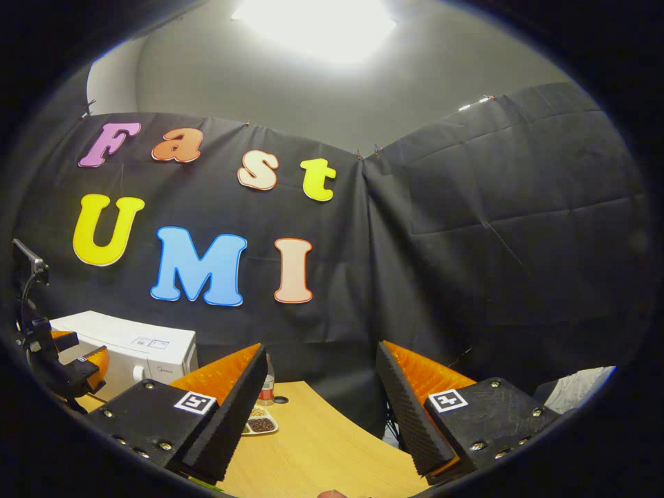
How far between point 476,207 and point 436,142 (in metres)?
0.409

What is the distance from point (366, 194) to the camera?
1.158m

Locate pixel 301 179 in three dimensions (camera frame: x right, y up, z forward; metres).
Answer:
(-0.144, 0.388, 1.027)

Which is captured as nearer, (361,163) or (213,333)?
(213,333)

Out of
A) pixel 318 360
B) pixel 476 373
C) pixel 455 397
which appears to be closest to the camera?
pixel 455 397

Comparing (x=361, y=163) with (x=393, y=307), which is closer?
(x=393, y=307)

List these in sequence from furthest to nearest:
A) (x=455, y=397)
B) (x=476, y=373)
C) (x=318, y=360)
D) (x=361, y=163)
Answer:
(x=361, y=163), (x=318, y=360), (x=476, y=373), (x=455, y=397)

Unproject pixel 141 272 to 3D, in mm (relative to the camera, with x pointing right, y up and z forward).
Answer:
(-671, -89, 564)

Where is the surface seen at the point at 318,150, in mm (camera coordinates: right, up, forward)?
(-70, 637, 1144)

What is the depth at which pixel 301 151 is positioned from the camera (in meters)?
1.082

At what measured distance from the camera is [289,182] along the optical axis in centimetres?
98.8

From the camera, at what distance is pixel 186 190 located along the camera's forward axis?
71.7 cm

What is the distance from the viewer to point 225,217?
79.1cm

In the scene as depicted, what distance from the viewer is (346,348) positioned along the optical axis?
0.882m

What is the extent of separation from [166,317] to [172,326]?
0.132 ft

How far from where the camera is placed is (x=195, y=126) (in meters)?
0.777

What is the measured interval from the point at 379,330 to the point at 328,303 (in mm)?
259

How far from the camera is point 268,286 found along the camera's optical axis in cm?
81.6

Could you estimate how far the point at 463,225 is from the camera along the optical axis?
0.700m

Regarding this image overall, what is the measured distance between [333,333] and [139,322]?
0.785 meters

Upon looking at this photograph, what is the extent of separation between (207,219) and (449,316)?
100.4cm

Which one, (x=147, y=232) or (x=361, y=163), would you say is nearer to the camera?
(x=147, y=232)

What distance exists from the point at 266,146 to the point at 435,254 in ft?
3.168
